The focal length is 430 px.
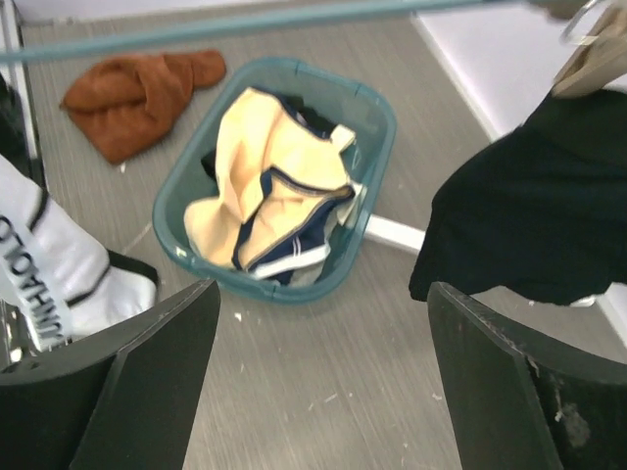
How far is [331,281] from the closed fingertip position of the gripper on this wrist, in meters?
0.35

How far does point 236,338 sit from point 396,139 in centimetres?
41.8

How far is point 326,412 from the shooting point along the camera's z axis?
0.51m

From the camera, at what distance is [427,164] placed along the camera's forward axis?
27.66 inches

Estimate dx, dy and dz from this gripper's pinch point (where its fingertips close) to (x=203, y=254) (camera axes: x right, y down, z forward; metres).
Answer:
(-0.134, 0.003, 0.366)

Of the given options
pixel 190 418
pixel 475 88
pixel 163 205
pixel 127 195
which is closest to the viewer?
pixel 190 418

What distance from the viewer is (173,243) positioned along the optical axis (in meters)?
0.49

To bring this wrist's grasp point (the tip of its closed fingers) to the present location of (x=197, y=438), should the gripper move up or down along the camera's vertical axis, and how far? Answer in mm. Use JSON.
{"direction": "down", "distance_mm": 209}

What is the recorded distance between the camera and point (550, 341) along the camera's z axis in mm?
89

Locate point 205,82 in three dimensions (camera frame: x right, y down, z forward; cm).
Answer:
(-17.6, -24.9, 70.0)

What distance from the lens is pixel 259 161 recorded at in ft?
1.79

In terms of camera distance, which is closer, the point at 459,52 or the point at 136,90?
the point at 136,90

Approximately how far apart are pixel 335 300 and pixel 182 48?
51.5cm

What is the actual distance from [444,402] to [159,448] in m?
0.50

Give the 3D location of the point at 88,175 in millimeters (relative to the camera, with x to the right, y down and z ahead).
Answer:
(-317, -84, 608)

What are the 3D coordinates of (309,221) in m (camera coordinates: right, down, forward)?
(-0.005, -0.017, 0.534)

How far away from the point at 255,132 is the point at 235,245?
14.6 centimetres

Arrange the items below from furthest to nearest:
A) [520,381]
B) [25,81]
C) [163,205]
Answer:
[25,81], [163,205], [520,381]

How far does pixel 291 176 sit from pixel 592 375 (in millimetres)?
496

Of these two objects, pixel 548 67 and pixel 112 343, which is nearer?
pixel 112 343

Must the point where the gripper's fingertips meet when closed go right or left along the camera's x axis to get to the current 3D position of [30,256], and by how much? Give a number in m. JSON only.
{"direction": "left", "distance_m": 0.216}

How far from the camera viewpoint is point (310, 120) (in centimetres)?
67.2

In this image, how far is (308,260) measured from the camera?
0.55 metres

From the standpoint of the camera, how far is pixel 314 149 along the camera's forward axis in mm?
564

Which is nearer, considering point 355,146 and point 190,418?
point 190,418

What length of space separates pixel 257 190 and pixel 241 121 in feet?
0.31

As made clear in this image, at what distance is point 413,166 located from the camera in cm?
69.6
